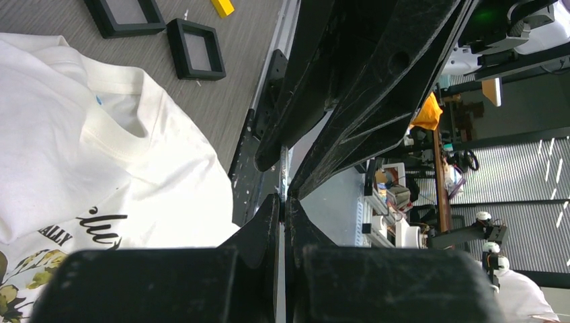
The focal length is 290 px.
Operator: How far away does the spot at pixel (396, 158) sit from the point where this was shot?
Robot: 375.8 centimetres.
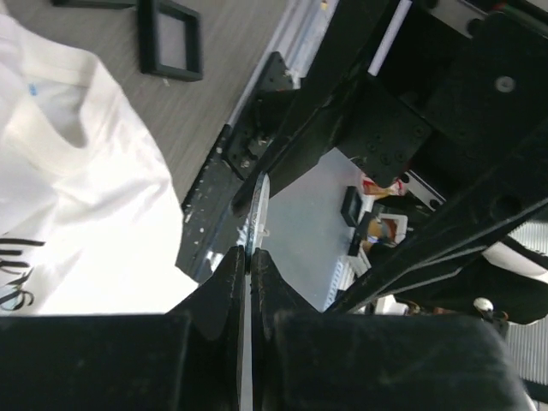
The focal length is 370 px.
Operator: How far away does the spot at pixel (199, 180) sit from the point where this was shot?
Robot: 43.5 centimetres.
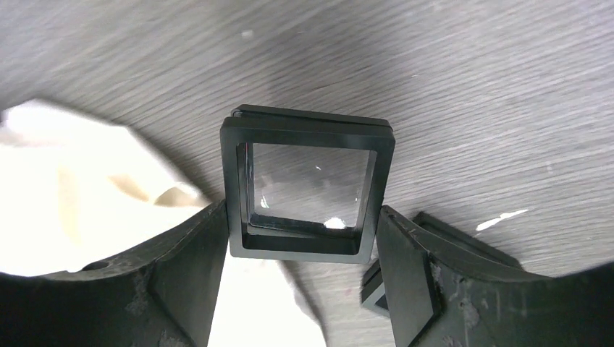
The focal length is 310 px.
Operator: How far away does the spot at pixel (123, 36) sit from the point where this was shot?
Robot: 16.2 centimetres.
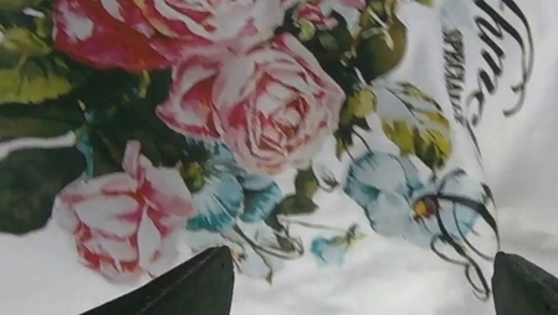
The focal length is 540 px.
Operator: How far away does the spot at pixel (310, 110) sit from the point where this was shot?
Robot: 24.0 centimetres.
